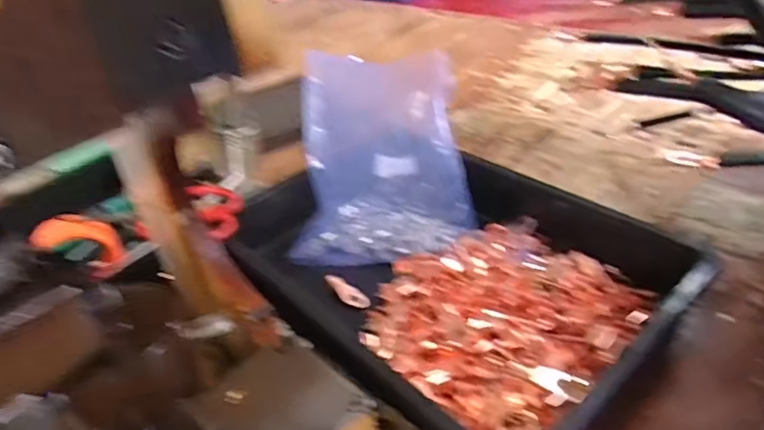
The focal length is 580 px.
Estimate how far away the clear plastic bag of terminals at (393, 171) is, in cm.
57.8
